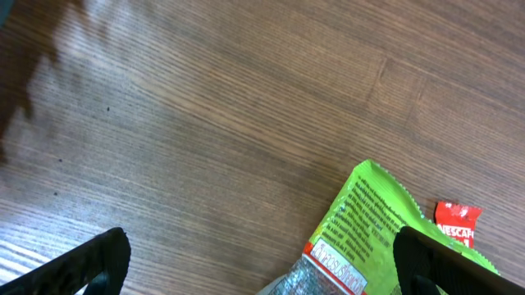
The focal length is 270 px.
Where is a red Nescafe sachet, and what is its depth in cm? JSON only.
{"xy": [457, 223], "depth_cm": 20.1}
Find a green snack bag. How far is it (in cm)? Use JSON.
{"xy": [377, 221], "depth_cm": 17.6}
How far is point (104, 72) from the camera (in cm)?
17.6
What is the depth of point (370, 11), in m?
0.200
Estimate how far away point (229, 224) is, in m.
0.187
